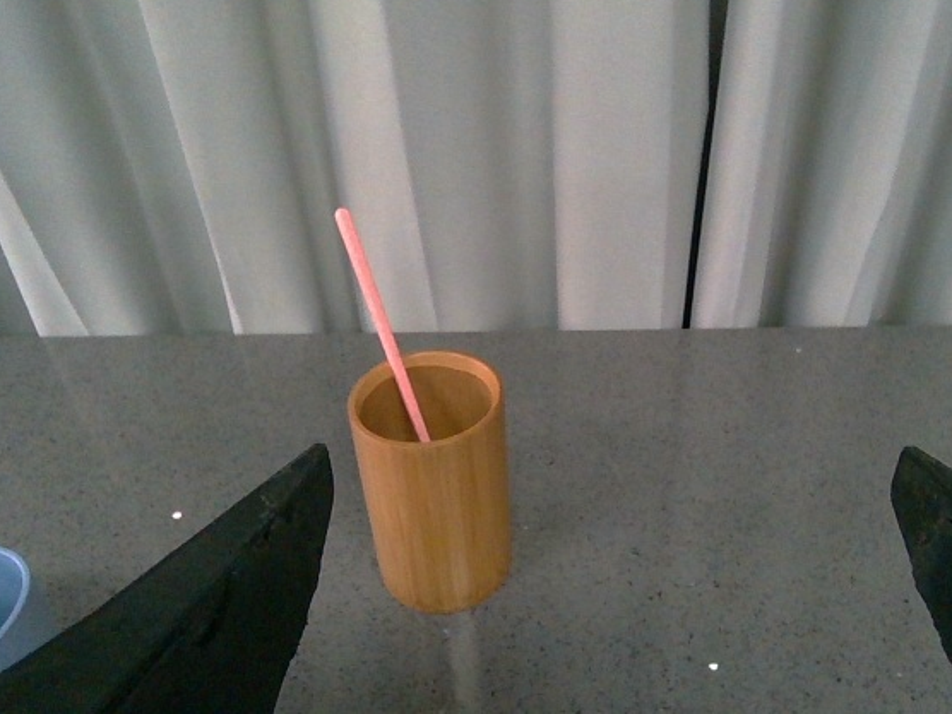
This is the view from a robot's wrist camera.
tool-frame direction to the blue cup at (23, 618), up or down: down
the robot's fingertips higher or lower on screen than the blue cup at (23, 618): higher
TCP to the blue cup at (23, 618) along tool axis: 10.3 cm
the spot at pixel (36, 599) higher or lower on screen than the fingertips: lower
